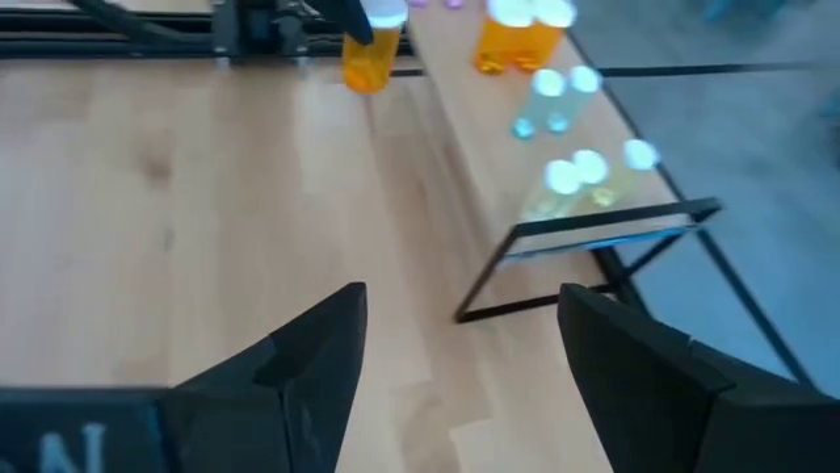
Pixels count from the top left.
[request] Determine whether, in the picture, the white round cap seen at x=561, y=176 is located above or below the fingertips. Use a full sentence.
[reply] The white round cap seen at x=561, y=176 appears above the fingertips in the picture.
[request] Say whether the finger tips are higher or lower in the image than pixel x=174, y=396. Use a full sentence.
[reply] The finger tips are higher in the image.
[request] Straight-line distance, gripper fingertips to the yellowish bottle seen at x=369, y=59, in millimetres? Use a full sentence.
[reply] From the end effector fingertips to the yellowish bottle seen at x=369, y=59 it is 274 millimetres.
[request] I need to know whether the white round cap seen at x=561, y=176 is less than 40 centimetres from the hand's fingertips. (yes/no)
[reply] yes
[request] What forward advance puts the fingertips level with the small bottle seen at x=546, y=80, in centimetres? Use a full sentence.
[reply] Counting only the direction the gripper points, the small bottle seen at x=546, y=80 is ahead of the jaw tips by 29.4 centimetres.
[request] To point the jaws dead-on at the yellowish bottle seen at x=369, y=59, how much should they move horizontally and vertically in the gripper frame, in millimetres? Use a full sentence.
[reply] To line the gripper up with the yellowish bottle seen at x=369, y=59 in its own frame, it should move 50 millimetres to the left and 68 millimetres up.
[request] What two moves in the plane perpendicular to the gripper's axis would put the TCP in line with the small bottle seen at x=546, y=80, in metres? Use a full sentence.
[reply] To line the gripper up with the small bottle seen at x=546, y=80 in its own frame, it should move 0.099 metres to the right and 0.052 metres up.
